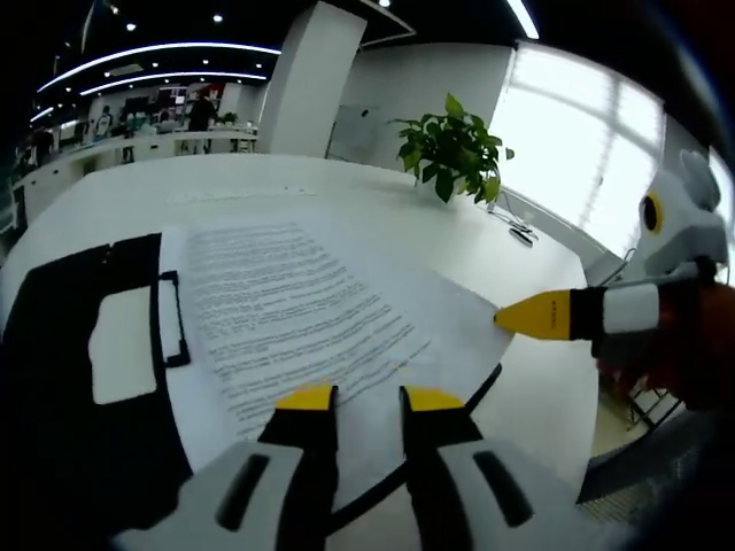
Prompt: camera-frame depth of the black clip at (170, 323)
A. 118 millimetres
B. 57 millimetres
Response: A

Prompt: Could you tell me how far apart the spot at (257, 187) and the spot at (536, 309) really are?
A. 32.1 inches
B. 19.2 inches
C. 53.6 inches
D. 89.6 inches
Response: B

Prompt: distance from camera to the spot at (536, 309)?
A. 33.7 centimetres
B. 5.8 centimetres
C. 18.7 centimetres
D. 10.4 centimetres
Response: D

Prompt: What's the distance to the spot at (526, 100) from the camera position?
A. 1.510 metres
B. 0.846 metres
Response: A

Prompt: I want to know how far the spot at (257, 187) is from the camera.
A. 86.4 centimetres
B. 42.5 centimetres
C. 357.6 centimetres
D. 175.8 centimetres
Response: B

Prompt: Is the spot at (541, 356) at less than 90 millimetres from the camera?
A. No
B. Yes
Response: A

